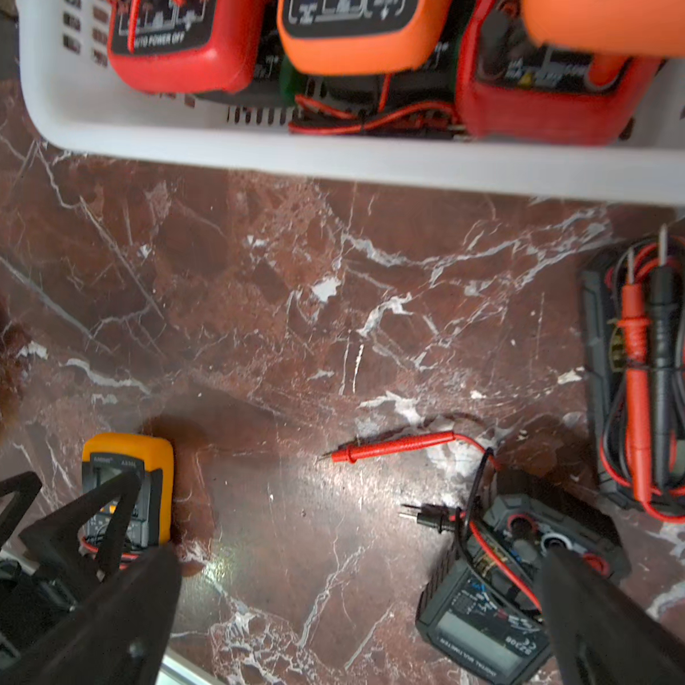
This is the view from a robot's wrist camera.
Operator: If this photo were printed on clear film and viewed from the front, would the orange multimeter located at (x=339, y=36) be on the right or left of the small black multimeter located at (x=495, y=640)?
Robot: left
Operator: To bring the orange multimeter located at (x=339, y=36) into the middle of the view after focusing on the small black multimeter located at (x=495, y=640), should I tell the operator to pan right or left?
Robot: left
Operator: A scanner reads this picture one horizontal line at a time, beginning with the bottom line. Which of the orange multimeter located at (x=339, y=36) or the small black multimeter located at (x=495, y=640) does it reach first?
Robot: the small black multimeter
